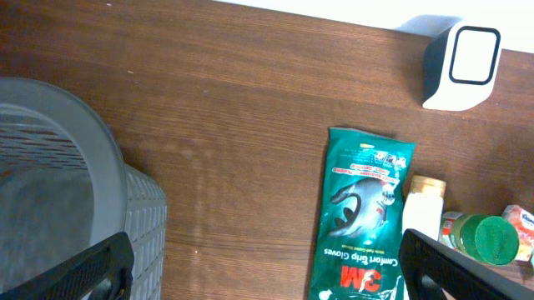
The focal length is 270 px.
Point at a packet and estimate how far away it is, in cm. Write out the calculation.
Location: (356, 273)
Edge pixels: (322, 213), (400, 221)
Apparent size = √((400 − 322)² + (221 − 213)²) = 78 px
Actual size ≈ 12.4 cm
Depth = focal length × actual size / apparent size = 270 × 12.4 / 78 = 42.9 cm
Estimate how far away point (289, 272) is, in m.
0.42
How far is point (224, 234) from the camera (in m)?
0.42
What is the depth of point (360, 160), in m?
0.43
